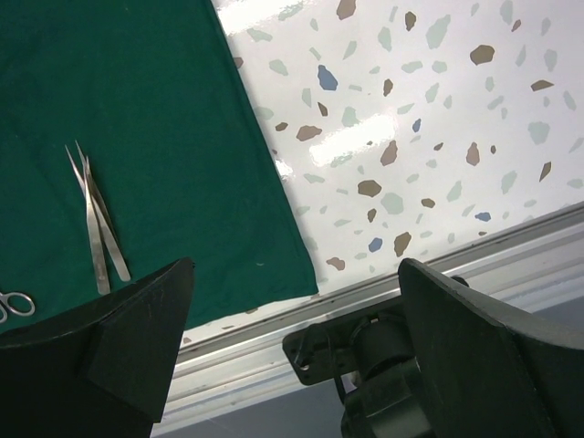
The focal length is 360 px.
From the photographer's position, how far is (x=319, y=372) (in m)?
0.390

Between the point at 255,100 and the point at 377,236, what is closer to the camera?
the point at 255,100

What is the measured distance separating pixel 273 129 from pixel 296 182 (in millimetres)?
50

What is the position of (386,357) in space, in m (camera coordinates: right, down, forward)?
(0.077, 0.118, 0.318)

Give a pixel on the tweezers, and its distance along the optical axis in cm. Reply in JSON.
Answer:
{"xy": [96, 220], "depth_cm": 30.7}

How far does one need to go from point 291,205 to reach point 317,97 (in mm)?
94

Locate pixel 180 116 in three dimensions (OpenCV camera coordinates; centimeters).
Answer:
(-9.4, -8.5, 28.2)

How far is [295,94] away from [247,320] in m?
0.226

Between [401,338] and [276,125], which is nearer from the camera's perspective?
[276,125]

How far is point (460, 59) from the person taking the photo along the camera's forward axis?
0.919 ft

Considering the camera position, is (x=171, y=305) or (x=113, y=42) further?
(x=113, y=42)

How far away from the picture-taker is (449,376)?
0.101 metres

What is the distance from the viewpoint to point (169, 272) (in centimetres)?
12.3

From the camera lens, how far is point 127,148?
0.289 m

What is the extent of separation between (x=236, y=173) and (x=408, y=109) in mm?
152

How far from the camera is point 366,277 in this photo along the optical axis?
358mm

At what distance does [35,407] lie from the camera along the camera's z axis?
6.2 cm

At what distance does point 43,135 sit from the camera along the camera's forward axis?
280 mm
